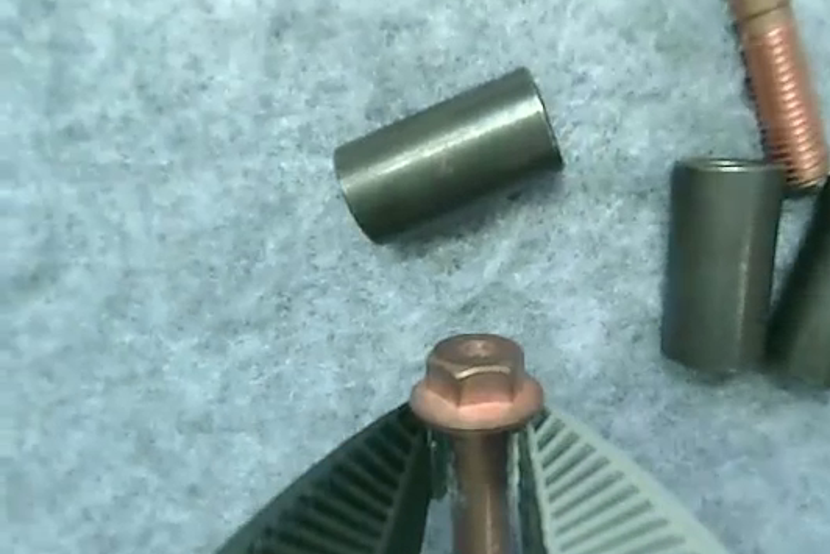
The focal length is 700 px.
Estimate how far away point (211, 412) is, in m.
0.138
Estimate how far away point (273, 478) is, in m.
0.141
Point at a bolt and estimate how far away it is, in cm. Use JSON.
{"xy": [475, 390], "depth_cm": 10.6}
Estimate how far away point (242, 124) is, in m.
0.125
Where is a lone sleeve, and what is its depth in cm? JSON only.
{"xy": [448, 153], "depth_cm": 11.0}
